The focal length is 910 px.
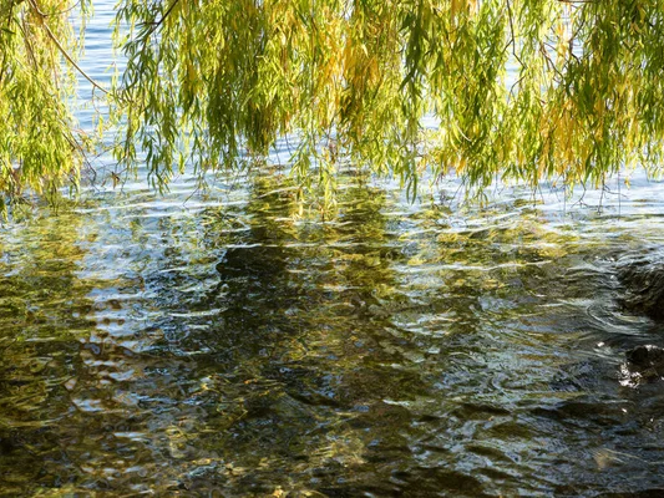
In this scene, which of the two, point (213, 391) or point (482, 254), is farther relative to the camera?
point (482, 254)

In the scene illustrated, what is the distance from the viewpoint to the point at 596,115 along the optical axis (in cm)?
579

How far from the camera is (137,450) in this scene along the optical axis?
4589mm

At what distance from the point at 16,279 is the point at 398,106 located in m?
3.47

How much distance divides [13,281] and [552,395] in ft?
14.6

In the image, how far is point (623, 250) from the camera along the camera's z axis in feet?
25.8

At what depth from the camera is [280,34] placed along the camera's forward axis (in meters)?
6.10

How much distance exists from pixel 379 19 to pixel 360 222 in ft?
12.1

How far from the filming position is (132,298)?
22.8 feet

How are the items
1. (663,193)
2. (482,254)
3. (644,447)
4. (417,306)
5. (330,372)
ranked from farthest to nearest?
(663,193), (482,254), (417,306), (330,372), (644,447)

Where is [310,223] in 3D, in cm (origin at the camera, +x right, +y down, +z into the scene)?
(-21, -26, 910)

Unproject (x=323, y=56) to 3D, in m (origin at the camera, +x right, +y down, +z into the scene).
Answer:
(-0.06, -1.29, 6.09)

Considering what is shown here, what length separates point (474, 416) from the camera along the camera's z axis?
492 cm

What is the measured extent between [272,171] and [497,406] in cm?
709

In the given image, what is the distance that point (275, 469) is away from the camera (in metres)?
4.39

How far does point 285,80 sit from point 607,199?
199 inches

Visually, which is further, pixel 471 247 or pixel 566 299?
pixel 471 247

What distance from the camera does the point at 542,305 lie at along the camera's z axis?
6.62 meters

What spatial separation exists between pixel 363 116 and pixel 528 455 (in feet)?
9.07

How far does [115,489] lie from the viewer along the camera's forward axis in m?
4.22

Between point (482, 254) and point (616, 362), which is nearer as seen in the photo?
point (616, 362)

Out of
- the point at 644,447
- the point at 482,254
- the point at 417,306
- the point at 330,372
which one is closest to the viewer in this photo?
the point at 644,447

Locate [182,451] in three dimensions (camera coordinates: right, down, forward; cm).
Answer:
(-76, 102, 458)
